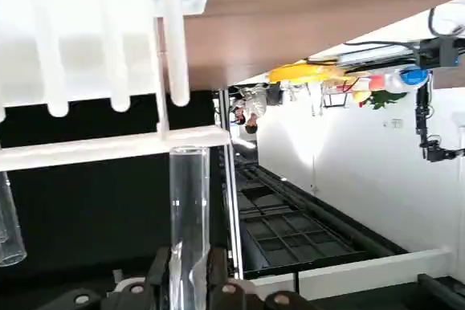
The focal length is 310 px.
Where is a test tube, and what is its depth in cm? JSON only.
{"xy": [189, 169], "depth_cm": 13.5}
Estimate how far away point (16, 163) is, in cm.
15.6
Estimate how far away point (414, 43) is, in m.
0.564
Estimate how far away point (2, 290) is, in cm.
137.7
